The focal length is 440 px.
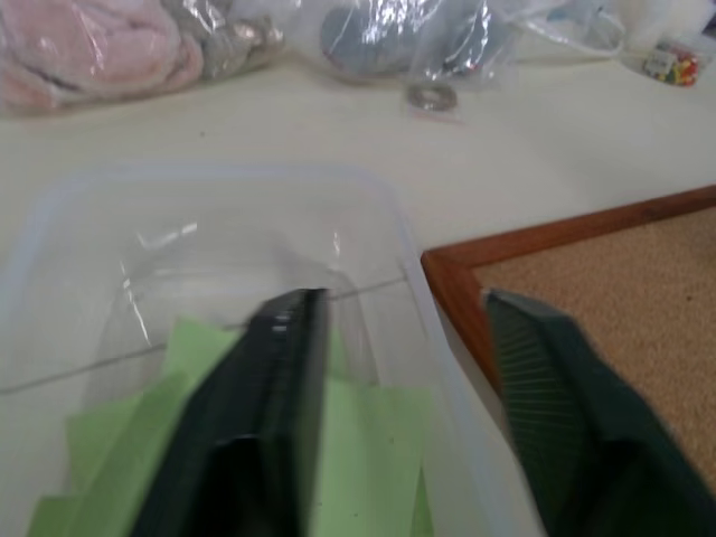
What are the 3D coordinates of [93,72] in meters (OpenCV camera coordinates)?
(-0.182, -0.137, 0.302)

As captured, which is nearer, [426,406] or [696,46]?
[426,406]

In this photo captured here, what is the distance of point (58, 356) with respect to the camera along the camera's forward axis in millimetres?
192

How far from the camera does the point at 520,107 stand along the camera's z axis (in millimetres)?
401

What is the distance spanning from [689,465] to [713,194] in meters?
0.355

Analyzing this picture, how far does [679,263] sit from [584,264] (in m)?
0.066

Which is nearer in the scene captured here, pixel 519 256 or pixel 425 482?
pixel 425 482

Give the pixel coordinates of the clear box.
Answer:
(224, 179)

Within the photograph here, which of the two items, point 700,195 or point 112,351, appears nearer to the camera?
point 112,351

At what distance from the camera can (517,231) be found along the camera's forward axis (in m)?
0.274

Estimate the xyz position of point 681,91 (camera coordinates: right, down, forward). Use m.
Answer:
(0.356, -0.196, 0.477)

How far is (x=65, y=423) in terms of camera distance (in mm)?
172

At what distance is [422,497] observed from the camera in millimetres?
163

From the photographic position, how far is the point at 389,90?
396 mm

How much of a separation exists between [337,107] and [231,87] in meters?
0.091

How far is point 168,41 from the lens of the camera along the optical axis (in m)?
0.323

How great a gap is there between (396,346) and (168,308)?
11.3 cm

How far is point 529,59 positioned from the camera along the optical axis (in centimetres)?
45.8
